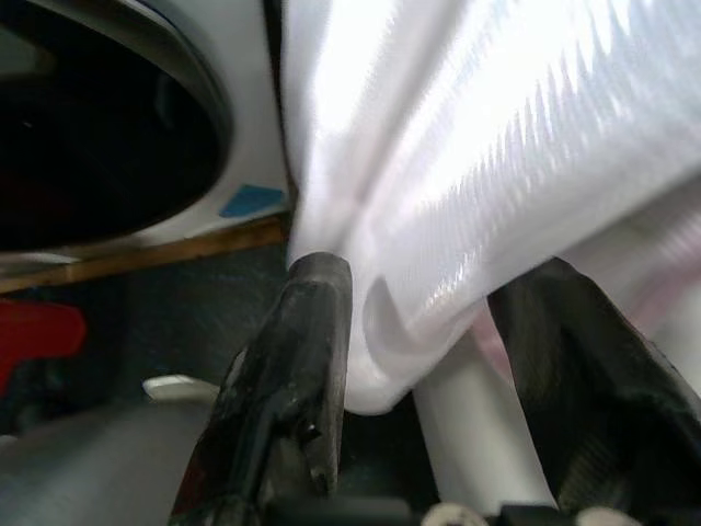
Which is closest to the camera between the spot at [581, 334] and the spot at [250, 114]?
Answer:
The spot at [581, 334] is in front.
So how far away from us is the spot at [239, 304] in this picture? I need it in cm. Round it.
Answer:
It's 66 centimetres away.
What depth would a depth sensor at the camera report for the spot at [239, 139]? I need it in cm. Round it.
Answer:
It's about 49 centimetres away.
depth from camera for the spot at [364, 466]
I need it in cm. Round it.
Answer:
Close to 63 centimetres.
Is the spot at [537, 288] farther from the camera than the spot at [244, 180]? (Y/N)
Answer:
N
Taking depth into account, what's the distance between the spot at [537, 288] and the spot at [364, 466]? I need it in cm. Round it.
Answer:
My estimate is 63 centimetres.
